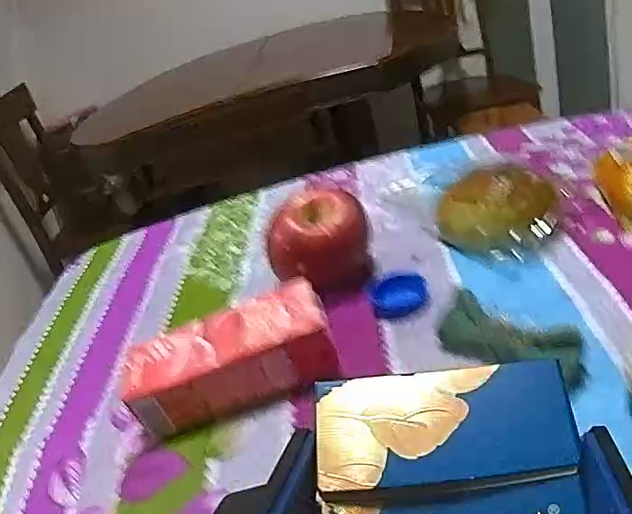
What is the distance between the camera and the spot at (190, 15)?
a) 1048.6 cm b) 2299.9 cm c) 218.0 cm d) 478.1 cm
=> c
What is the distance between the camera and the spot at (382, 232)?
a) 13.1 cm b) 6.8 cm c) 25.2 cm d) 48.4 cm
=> d
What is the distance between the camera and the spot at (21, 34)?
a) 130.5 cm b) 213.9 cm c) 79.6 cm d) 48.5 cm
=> b
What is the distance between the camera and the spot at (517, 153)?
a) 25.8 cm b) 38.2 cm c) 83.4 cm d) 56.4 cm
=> d
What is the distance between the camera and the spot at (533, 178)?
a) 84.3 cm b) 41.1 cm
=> b
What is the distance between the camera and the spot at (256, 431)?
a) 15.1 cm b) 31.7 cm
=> b
